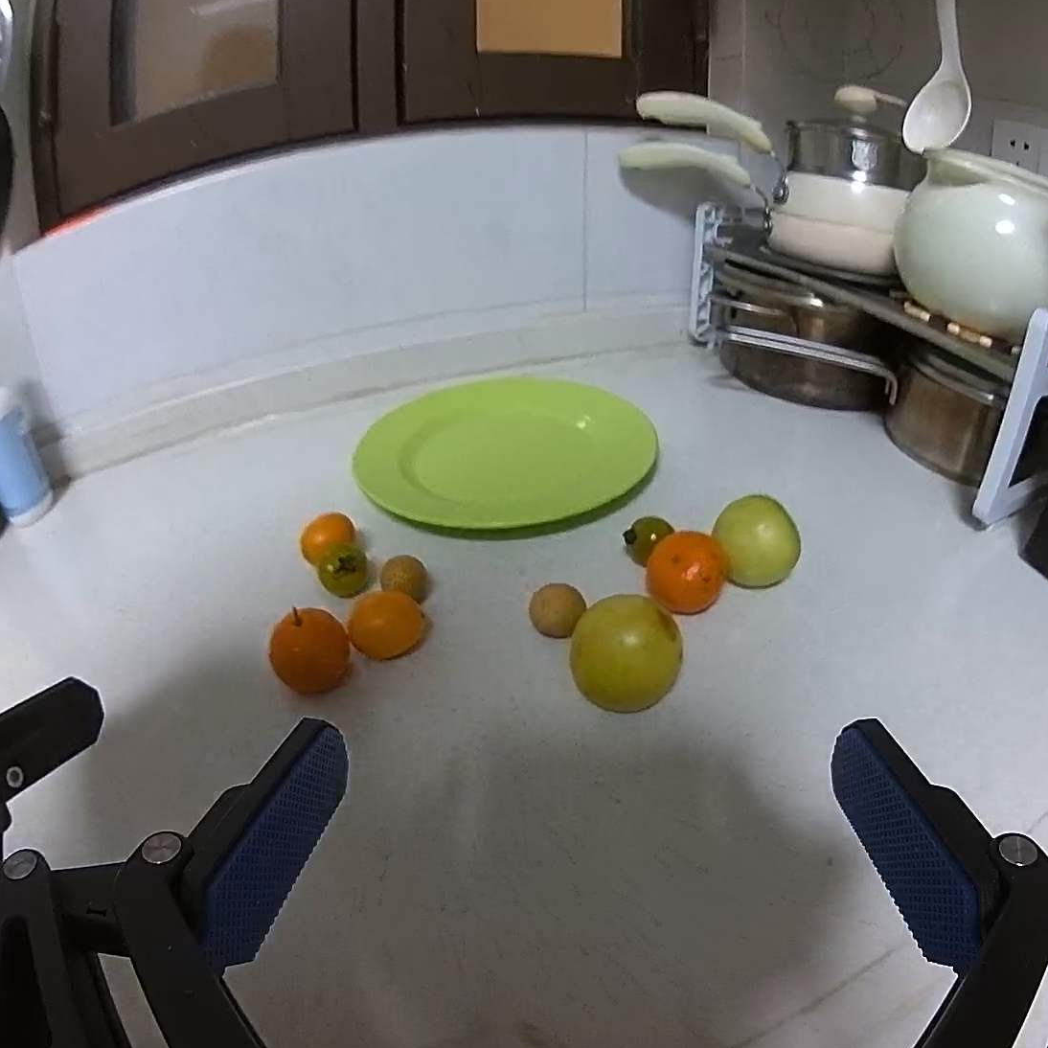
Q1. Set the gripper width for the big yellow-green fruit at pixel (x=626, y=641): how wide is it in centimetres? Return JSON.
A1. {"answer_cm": 4.7}

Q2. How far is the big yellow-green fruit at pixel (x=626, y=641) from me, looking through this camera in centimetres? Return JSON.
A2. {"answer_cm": 23.6}

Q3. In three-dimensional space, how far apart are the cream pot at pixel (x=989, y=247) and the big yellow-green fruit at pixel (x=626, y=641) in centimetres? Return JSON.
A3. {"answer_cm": 34.4}

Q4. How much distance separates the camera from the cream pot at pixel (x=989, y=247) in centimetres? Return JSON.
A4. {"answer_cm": 28.6}

